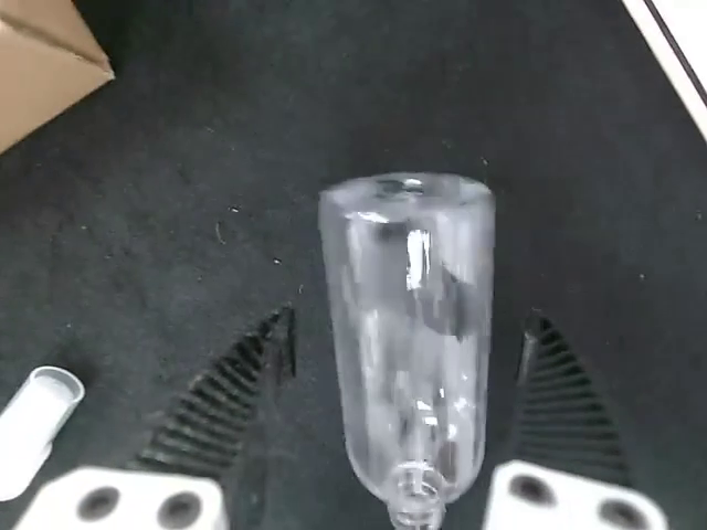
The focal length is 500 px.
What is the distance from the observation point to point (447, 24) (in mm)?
153

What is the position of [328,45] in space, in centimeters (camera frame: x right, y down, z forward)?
(-0.6, -6.6, 15.5)

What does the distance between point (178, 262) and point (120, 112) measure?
0.051 m

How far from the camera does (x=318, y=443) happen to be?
0.181 meters

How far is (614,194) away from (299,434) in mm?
133

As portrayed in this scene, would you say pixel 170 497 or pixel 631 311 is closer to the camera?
pixel 170 497

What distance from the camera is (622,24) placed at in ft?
0.496

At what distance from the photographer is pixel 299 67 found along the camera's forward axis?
6.18 inches

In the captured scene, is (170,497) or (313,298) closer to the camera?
(170,497)

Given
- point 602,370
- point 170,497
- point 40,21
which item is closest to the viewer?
point 170,497

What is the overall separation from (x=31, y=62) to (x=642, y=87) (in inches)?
6.77

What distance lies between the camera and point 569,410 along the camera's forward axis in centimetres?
9.4

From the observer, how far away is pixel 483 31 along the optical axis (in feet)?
0.503

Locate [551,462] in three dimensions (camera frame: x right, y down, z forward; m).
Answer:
(0.034, 0.033, 0.084)

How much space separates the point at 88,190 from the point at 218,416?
0.346 ft

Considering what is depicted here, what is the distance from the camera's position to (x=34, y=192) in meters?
0.166

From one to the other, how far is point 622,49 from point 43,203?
0.190 metres

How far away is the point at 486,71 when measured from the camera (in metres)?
0.155

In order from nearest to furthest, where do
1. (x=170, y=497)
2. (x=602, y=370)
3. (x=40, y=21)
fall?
(x=170, y=497) → (x=40, y=21) → (x=602, y=370)

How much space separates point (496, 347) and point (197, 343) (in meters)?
0.103

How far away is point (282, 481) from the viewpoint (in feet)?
0.608

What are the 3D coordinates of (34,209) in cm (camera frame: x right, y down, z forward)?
(-10.3, -1.7, 16.7)
